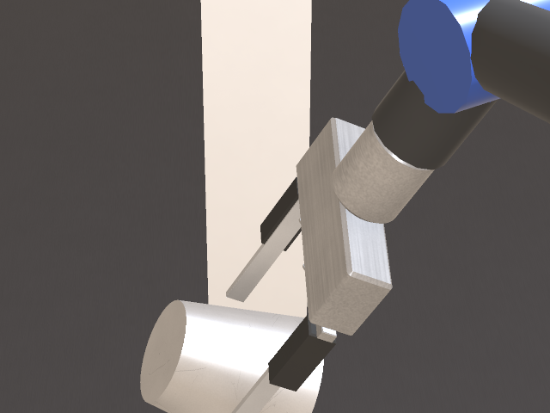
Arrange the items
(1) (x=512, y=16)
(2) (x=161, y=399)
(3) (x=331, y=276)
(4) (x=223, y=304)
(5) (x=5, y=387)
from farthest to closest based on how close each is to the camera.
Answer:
1. (5) (x=5, y=387)
2. (4) (x=223, y=304)
3. (2) (x=161, y=399)
4. (3) (x=331, y=276)
5. (1) (x=512, y=16)

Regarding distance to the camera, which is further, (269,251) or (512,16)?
(269,251)

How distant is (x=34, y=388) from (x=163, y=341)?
5.227 ft

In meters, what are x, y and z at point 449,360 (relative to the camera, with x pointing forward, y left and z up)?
(2.550, -0.269, -0.237)

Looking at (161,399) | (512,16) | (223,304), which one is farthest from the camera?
(223,304)

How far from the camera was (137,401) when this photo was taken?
2.465 metres

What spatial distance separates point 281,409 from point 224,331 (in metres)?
0.054

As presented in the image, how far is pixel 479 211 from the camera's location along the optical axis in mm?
2905

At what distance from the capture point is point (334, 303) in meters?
0.824

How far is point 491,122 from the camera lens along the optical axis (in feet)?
10.389

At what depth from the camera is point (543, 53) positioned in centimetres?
67.6

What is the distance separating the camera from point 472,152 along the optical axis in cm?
307.2

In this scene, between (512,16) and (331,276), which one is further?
(331,276)

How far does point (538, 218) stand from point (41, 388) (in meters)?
0.939

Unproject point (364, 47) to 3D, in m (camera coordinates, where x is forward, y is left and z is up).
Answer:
(3.426, -0.186, 0.329)

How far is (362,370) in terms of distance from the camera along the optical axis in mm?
2528

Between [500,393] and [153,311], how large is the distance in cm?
57.3

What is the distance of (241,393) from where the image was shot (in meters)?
0.915

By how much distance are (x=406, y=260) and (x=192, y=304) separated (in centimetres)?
186.5

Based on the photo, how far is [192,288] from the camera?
8.883ft

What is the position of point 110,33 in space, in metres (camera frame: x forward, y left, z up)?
(3.477, 0.347, 0.363)

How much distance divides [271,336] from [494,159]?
216.8 cm

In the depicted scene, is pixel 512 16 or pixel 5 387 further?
pixel 5 387
